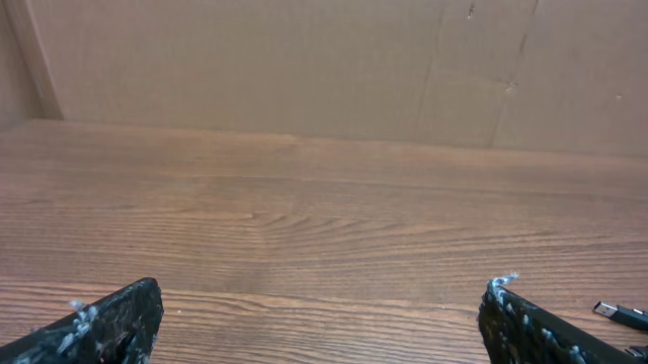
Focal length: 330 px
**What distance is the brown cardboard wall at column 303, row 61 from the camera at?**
556 millimeters

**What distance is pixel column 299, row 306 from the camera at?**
289 millimeters

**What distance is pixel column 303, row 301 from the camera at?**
295 millimeters

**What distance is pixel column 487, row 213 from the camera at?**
430 millimeters

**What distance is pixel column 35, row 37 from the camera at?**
553 millimeters

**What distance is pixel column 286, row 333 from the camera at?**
267 millimeters

